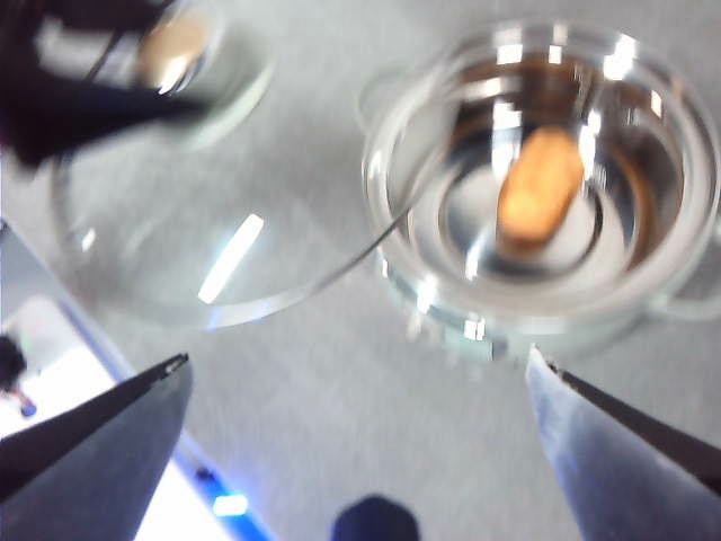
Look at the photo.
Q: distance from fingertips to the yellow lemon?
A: I'd need a view that shows the yellow lemon, and this one doesn't.
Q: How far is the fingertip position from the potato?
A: It's 29.5 cm.
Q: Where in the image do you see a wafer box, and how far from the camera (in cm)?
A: I can't spot any wafer box.
